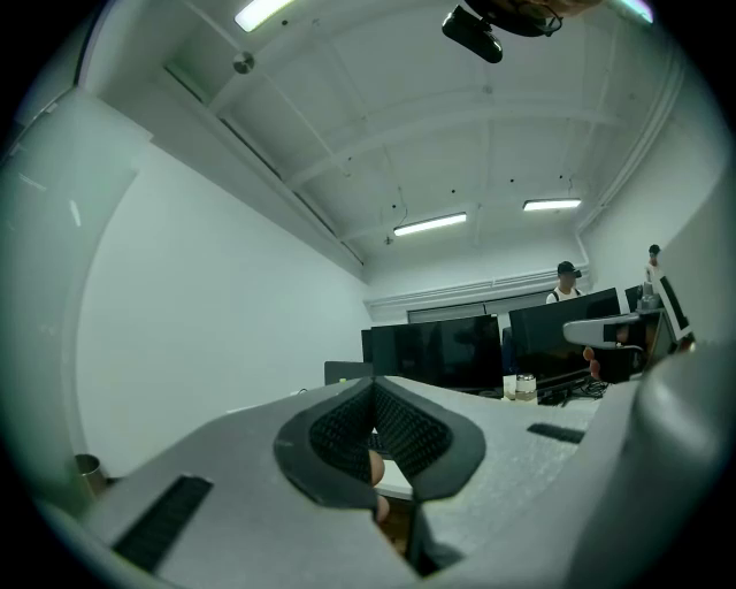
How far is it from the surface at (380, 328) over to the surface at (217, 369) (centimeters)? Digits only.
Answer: 127.5
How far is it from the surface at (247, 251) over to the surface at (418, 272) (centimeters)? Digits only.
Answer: 313.5
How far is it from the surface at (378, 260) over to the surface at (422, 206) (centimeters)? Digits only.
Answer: 169.3
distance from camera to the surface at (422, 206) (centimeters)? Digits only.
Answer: 279.6
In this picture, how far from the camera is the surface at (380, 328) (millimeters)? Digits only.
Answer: 883
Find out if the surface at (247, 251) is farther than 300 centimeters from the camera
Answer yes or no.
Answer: no
